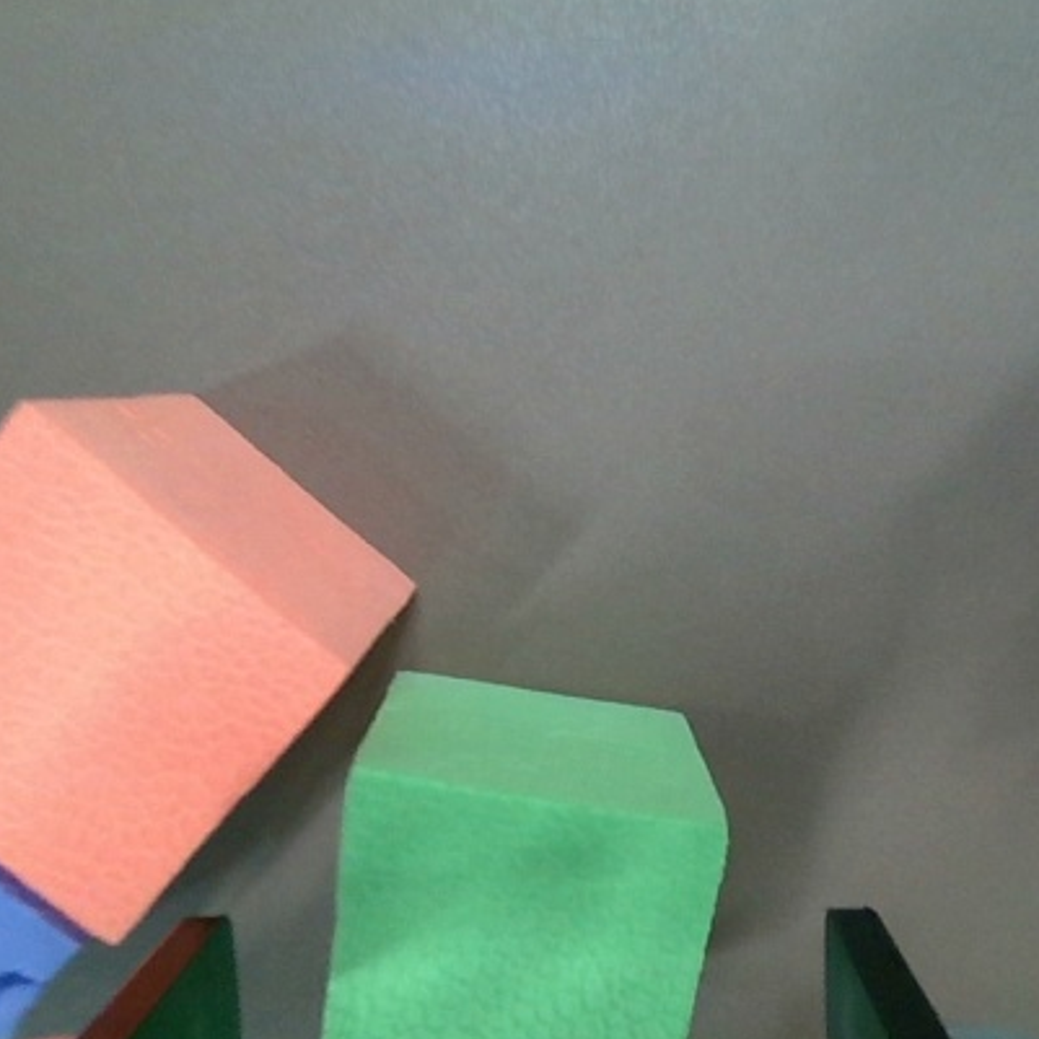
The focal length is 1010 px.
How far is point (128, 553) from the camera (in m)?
0.140
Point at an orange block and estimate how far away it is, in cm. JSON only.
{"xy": [117, 620], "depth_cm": 14.1}
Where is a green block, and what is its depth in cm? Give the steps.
Location: (532, 840)
Edge pixels: (340, 892), (704, 944)
Apparent size = sqrt((704 - 340)^2 + (944 - 892)^2) = 368 px
Physical size: about 5.6 cm
Distance = focal length * physical size / apparent size = 1010 * 5.6 / 368 = 15.4 cm
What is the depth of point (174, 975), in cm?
12.8
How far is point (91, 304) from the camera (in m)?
0.195
